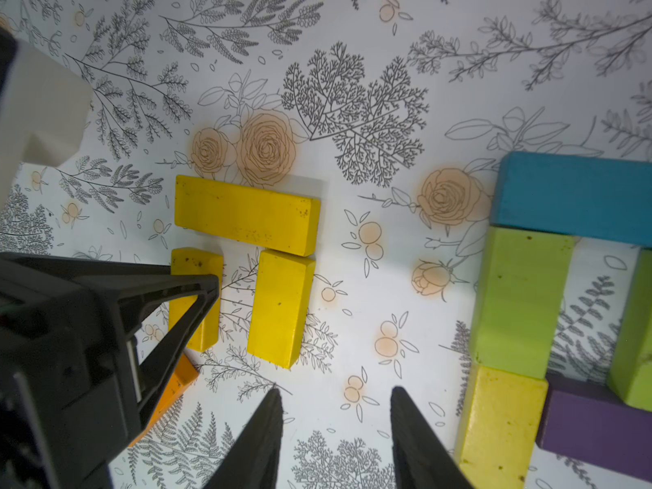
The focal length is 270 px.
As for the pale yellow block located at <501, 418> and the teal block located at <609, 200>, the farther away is the pale yellow block.
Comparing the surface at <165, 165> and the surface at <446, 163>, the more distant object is the surface at <165, 165>.
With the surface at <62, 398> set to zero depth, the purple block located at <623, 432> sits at three centimetres.
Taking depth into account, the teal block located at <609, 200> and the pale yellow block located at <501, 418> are ten centimetres apart.
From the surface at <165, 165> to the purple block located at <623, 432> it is twenty-eight centimetres.
